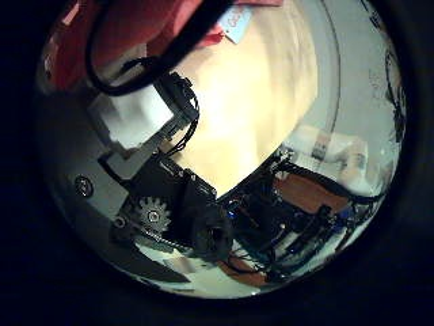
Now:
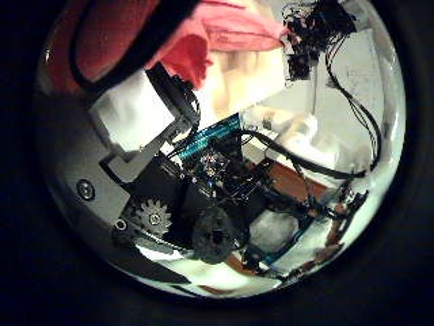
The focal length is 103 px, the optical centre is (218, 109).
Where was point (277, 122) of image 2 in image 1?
[332, 152]
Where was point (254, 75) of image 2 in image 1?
[301, 83]
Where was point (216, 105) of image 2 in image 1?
[262, 144]
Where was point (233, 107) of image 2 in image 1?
[281, 138]
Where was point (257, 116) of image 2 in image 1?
[305, 141]
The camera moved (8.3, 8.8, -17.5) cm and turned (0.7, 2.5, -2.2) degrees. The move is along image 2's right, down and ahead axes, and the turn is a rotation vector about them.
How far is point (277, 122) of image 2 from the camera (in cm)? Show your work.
Match in image 1: (332, 152)
Lens distortion: too large to triangulate
Estimated depth ~ 35.3 cm
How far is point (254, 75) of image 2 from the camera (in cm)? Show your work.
Match in image 1: (301, 83)
Lens distortion: too large to triangulate
Estimated depth ~ 43.8 cm
